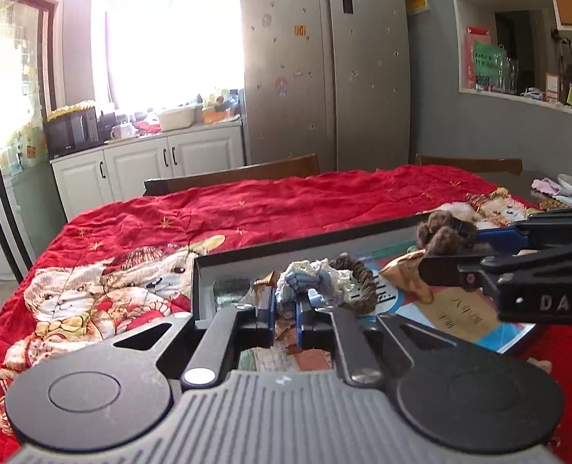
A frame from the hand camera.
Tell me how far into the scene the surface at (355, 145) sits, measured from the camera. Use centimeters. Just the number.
144.3

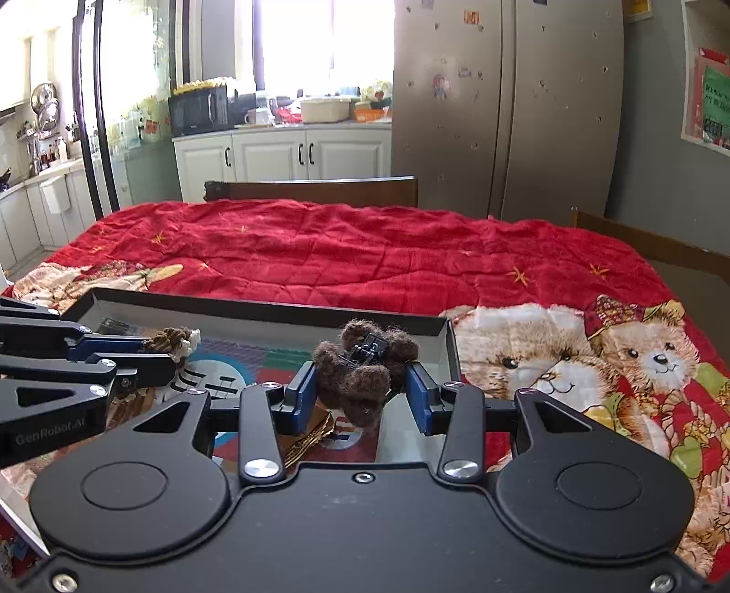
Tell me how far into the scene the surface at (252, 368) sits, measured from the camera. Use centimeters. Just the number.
22.2

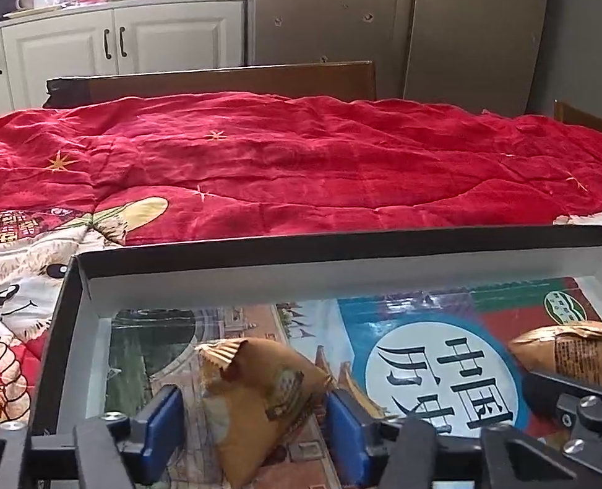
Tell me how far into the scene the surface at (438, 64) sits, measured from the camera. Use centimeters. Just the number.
128.6

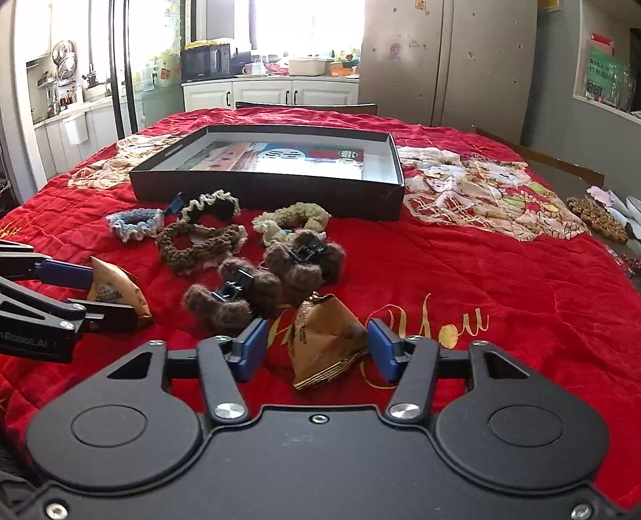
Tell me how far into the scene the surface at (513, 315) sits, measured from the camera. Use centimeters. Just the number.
18.8

